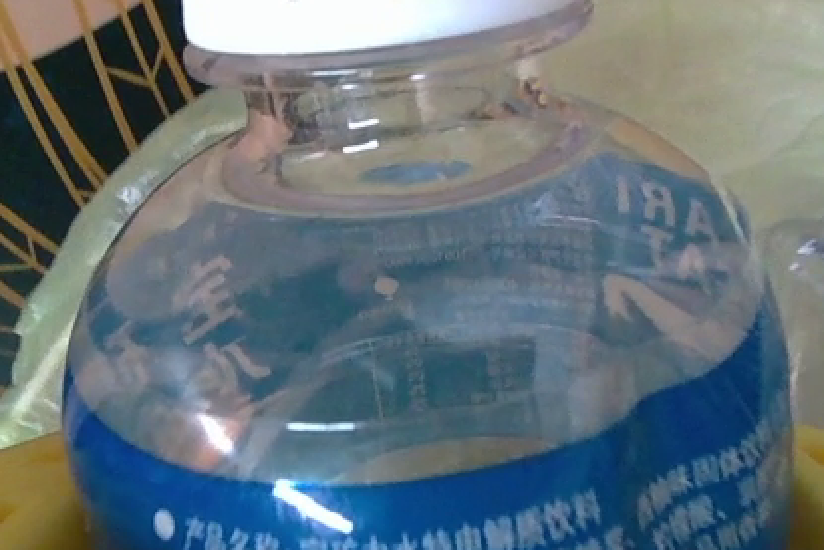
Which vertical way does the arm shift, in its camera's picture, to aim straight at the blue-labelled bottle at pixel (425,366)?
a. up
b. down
a. up
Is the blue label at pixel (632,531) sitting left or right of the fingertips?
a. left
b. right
b. right
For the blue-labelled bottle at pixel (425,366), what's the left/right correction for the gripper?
left: 0.2 cm
